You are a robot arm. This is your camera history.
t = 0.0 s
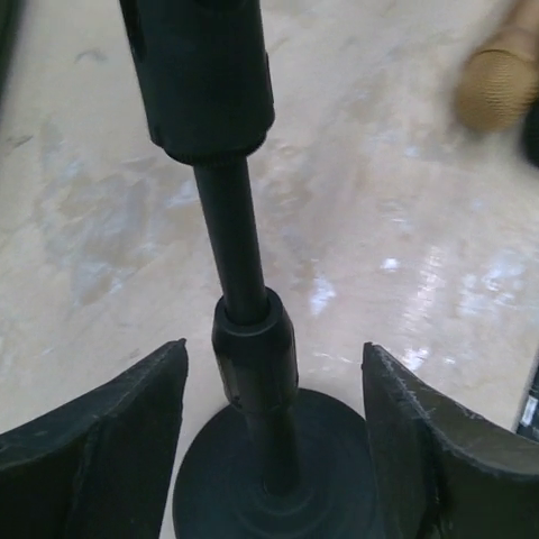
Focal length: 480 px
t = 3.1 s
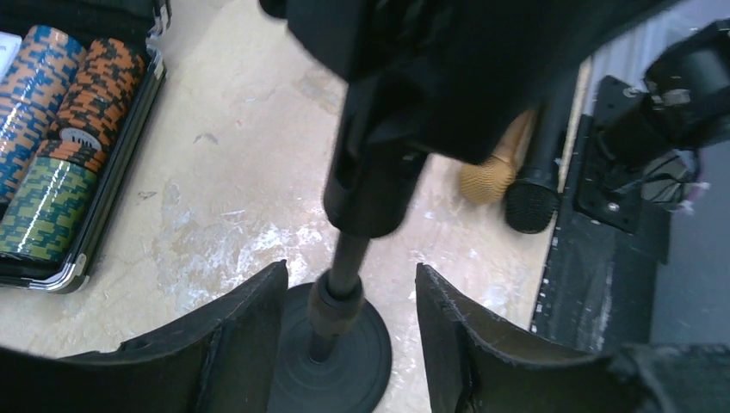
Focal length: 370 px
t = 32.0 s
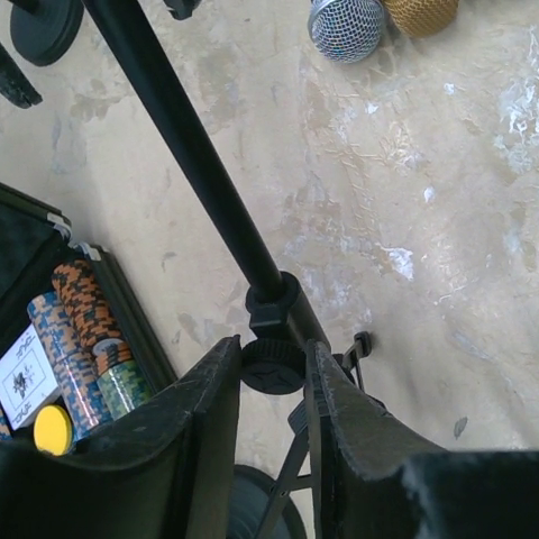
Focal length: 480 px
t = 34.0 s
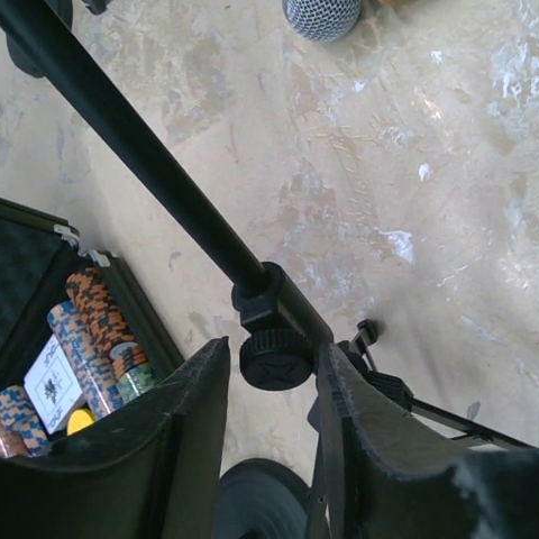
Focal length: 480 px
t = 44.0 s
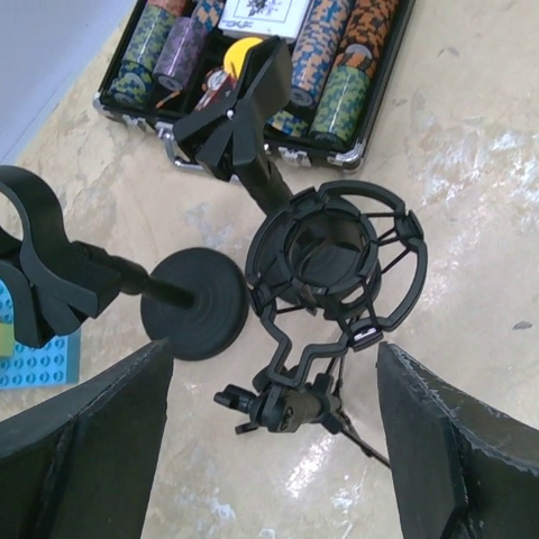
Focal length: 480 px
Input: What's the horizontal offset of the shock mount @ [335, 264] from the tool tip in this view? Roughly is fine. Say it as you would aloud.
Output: Three centimetres right.
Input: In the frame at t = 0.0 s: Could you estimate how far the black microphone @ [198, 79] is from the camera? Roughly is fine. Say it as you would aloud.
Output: Seven centimetres.
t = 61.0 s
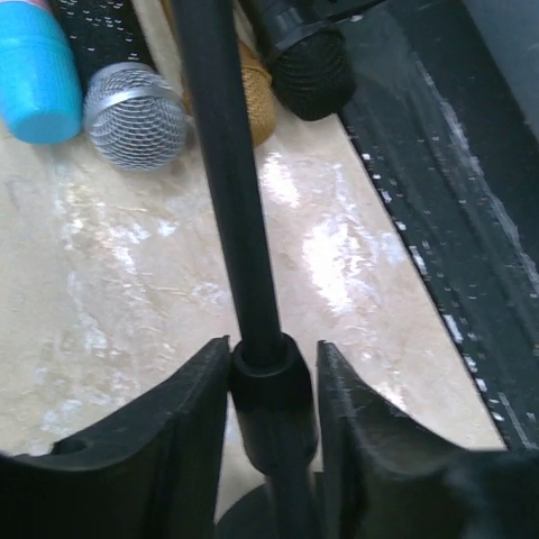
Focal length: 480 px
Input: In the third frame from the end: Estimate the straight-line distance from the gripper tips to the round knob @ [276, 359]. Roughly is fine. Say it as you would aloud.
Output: One centimetre.
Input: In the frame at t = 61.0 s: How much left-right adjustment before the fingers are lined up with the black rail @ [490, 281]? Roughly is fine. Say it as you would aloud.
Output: Twelve centimetres right.
